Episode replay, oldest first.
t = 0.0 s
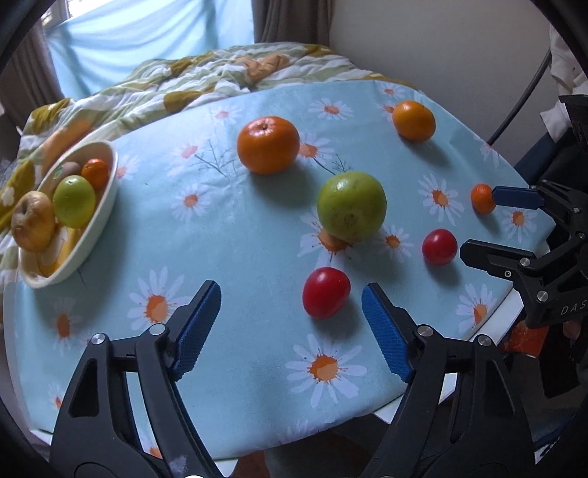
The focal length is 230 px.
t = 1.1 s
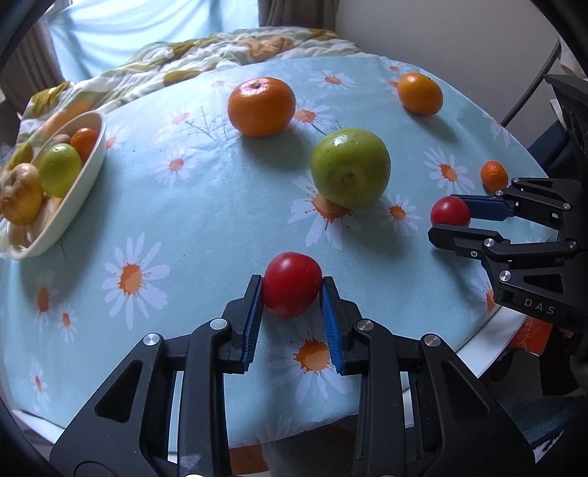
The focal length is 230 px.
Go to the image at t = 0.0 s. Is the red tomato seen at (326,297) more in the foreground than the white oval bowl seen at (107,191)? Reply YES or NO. YES
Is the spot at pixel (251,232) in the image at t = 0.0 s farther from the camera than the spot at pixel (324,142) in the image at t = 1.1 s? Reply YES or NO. YES
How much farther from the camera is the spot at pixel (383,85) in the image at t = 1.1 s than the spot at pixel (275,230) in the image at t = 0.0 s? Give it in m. 0.070 metres
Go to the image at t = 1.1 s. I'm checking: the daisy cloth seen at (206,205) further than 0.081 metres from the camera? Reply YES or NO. YES
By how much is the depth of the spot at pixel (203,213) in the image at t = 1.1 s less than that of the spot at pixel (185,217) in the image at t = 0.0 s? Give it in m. 0.035 metres
